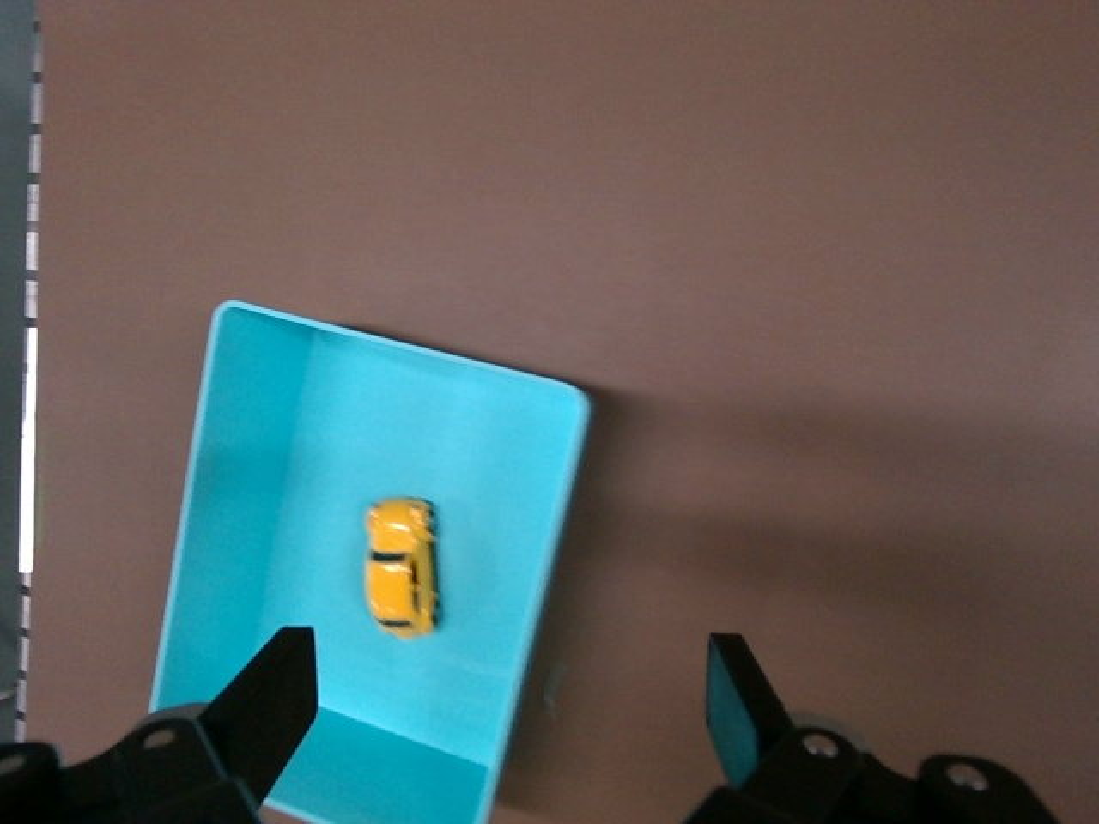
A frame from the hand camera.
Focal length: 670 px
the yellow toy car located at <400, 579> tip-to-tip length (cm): 10.3
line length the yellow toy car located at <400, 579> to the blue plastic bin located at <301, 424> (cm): 14.4
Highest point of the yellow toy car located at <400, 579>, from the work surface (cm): 3.3
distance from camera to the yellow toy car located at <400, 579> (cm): 47.7
